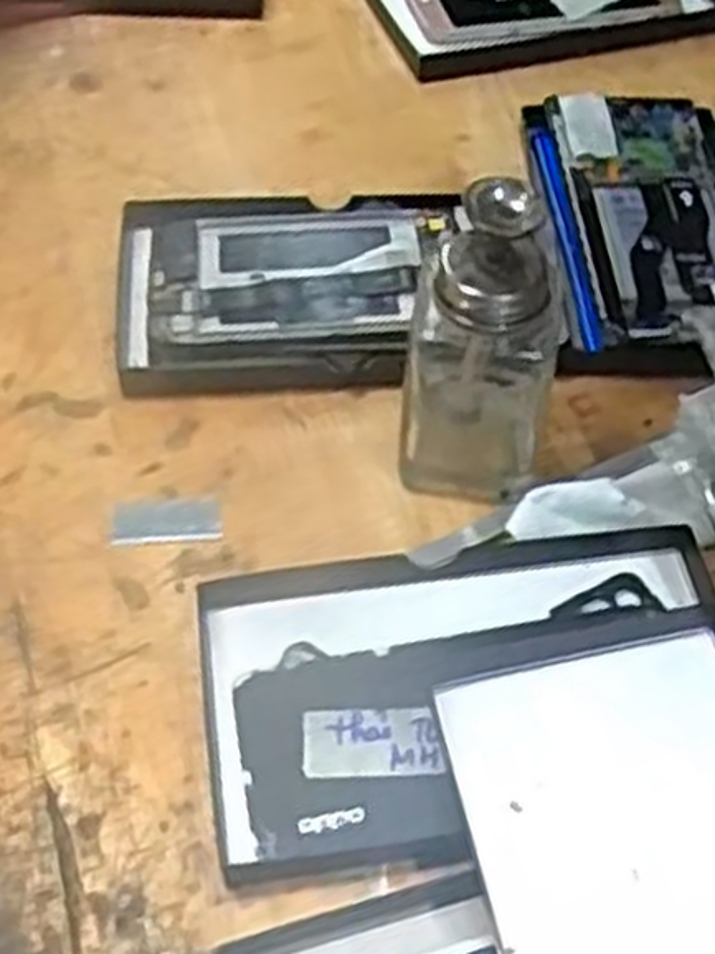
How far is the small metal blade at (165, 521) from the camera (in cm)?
46.1
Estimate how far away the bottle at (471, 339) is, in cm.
44.8
